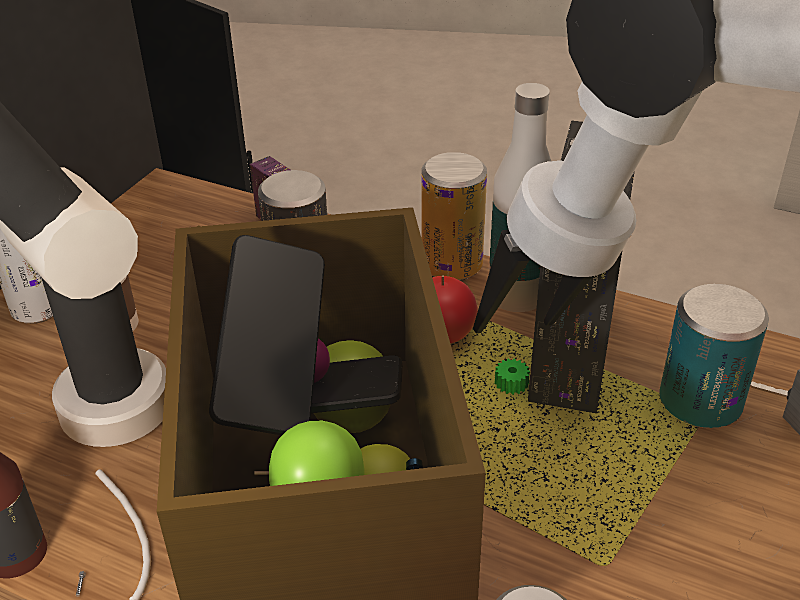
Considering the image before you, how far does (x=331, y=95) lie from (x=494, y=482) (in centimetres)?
262.6

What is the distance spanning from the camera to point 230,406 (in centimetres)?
70.7

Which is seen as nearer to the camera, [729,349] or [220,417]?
[220,417]

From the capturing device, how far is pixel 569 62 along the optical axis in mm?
3457

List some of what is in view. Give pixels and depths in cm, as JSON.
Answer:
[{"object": "phone", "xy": [268, 337], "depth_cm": 74.0}, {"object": "can", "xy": [712, 355], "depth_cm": 80.6}]

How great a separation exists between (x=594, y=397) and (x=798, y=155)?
2.001 meters

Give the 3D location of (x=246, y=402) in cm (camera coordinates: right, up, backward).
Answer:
(-11.2, -7.5, -71.3)

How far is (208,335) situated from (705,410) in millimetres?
441

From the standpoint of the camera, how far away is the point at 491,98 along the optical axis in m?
3.254

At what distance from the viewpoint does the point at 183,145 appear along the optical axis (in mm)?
2212

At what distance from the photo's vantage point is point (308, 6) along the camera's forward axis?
145.36 inches

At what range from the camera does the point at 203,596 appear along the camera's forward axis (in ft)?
2.106

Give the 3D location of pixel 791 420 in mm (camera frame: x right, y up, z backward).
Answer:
(345, -106, -862)

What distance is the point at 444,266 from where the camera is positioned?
101.9cm

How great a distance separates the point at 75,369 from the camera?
2.724ft

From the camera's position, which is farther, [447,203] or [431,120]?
[431,120]

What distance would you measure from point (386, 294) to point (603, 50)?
1.205ft

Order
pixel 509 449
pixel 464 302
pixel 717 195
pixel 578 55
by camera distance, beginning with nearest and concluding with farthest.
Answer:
pixel 578 55 < pixel 509 449 < pixel 464 302 < pixel 717 195
